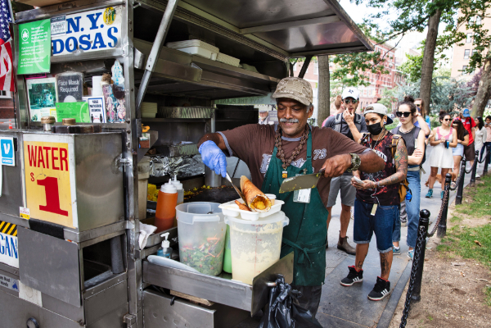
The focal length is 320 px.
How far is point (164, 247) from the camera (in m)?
2.02
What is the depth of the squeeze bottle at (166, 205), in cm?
220.1
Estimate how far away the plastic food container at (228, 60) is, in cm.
291.4
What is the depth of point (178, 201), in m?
2.28
